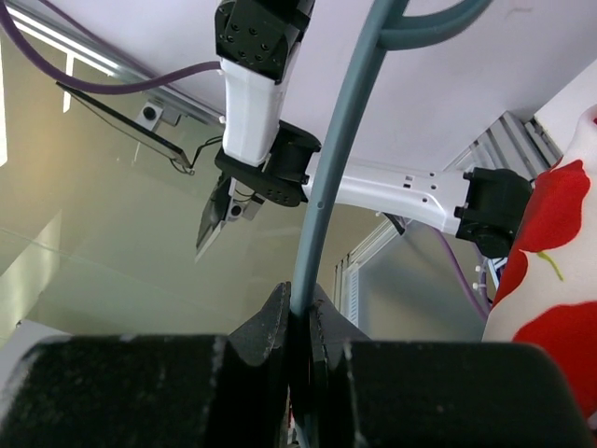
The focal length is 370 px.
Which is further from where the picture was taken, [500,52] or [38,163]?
[38,163]

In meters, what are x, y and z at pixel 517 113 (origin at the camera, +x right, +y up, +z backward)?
(0.377, 0.198, -0.634)

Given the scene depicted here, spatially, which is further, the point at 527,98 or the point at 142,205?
the point at 142,205

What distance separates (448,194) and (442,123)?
32.4 centimetres

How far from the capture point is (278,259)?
911 millimetres

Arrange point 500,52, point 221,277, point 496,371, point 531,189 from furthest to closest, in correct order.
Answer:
point 221,277 → point 500,52 → point 531,189 → point 496,371

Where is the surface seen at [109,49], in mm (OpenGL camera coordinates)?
(-381, 337, -679)

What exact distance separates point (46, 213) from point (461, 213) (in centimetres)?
83.9

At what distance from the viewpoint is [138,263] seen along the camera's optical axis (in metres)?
0.828

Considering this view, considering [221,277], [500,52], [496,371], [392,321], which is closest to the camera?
[496,371]

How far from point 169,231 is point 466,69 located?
69.7 centimetres

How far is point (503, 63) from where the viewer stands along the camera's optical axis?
1.898ft

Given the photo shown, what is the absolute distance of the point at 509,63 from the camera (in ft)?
1.890

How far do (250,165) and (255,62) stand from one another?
0.192 meters

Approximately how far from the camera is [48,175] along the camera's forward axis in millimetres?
771

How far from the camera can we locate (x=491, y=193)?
39.3 centimetres

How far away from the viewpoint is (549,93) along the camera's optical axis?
0.599 meters

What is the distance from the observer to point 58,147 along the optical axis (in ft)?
2.529

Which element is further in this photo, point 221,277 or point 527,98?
point 221,277

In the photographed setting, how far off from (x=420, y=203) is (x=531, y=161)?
0.251 m

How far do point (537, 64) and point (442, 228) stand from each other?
0.371 m

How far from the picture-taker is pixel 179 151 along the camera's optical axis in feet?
2.099

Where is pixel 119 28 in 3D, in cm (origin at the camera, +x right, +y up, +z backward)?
(-34.2, 35.8, -64.3)
